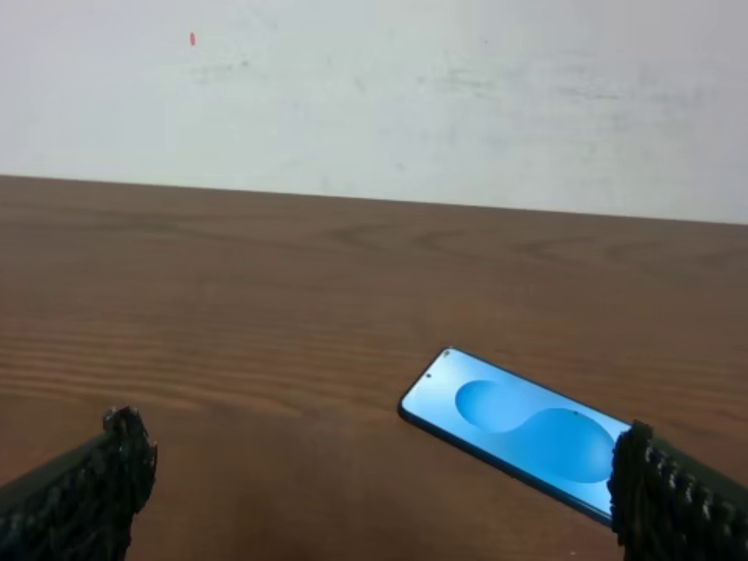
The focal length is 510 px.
sideways move to the phone at pixel (507, 419): Right: 7.9cm.
the phone at pixel (507, 419) forward distance from tips along the tool axis: 17.5cm.
